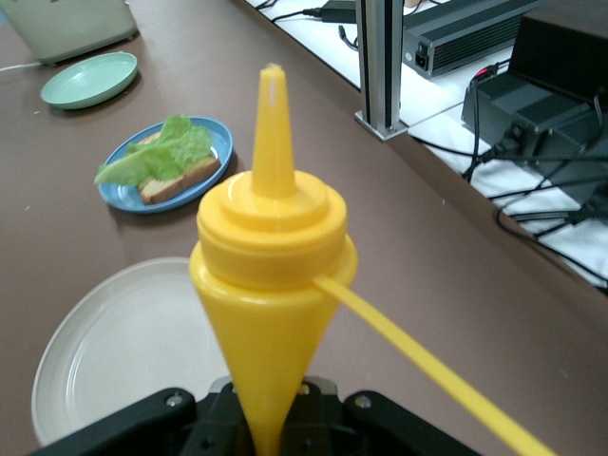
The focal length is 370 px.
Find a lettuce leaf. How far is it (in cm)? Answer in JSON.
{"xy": [184, 142], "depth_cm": 51.3}
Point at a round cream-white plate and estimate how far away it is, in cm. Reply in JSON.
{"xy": [138, 337], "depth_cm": 37.2}
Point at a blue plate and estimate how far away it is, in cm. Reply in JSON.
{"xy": [121, 197], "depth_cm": 49.2}
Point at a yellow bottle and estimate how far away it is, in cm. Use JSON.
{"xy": [271, 223], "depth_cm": 8.7}
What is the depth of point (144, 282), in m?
0.403
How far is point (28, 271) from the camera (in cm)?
46.6
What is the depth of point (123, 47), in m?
0.895
